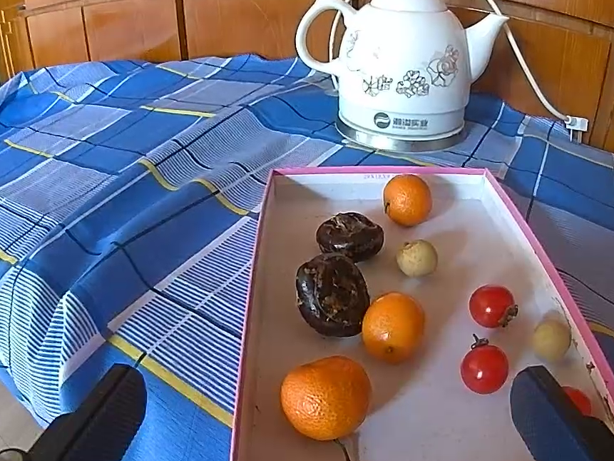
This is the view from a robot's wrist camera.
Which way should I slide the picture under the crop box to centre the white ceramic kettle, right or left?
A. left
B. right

A

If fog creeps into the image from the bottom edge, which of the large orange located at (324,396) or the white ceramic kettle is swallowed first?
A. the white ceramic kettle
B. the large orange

B

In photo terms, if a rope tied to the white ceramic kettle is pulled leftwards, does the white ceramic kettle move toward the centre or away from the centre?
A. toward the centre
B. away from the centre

A

